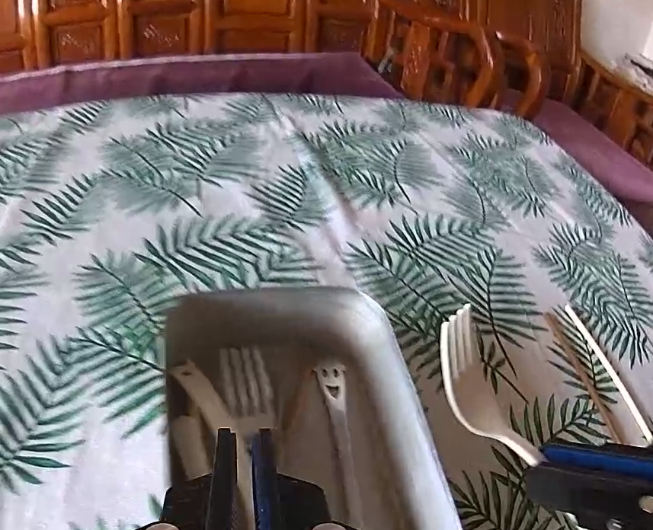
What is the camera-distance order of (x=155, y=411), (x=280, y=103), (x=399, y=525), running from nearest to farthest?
(x=399, y=525)
(x=155, y=411)
(x=280, y=103)

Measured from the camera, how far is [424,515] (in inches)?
8.04

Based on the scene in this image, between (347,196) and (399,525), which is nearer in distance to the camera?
(399,525)

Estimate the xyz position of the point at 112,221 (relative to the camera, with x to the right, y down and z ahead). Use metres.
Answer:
(-0.177, -0.040, 0.362)

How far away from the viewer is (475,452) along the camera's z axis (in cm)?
26.3

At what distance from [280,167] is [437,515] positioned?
14.38 inches

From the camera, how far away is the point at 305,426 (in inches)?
9.97

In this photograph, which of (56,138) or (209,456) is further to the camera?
(56,138)

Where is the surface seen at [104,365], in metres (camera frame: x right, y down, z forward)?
(-0.135, 0.060, 0.258)

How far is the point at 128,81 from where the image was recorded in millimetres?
908

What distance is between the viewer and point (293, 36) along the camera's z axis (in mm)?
1165

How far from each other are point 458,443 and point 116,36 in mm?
1189

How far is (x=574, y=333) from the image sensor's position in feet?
1.212

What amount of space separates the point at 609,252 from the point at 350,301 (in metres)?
0.410

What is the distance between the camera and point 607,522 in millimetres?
114

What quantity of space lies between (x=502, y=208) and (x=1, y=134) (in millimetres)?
598

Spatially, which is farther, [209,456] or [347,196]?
[347,196]

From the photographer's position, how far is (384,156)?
0.532 m

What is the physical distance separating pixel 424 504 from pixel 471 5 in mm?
1463

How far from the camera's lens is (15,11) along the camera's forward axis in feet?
2.887

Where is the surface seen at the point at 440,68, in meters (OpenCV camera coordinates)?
(0.262, -0.434, 0.957)

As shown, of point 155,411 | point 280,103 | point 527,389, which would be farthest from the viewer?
point 280,103

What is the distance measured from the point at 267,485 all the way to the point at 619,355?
39.2cm
